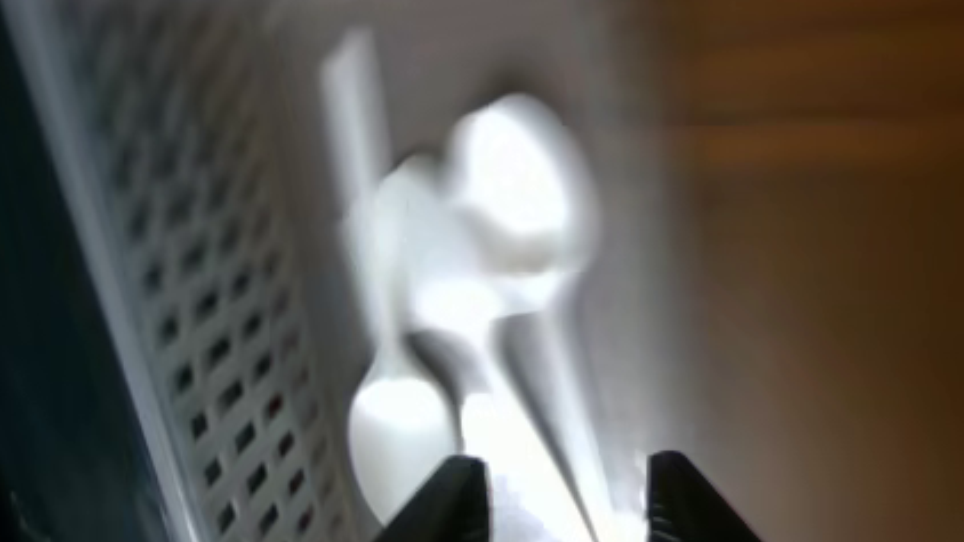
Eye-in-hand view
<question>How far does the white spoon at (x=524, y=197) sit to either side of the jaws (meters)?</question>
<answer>left 0.01m</answer>
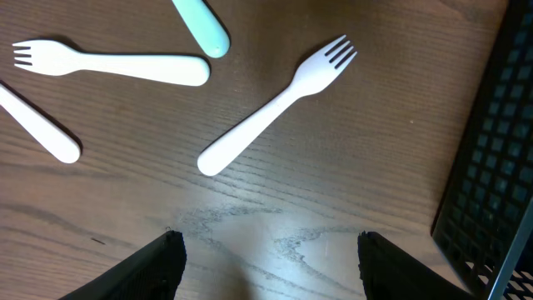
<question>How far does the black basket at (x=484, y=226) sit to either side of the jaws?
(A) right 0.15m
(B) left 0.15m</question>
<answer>A</answer>
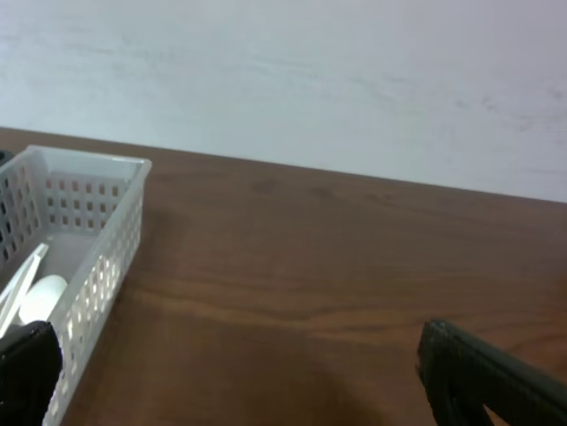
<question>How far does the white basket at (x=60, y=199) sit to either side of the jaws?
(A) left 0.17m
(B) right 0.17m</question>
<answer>A</answer>
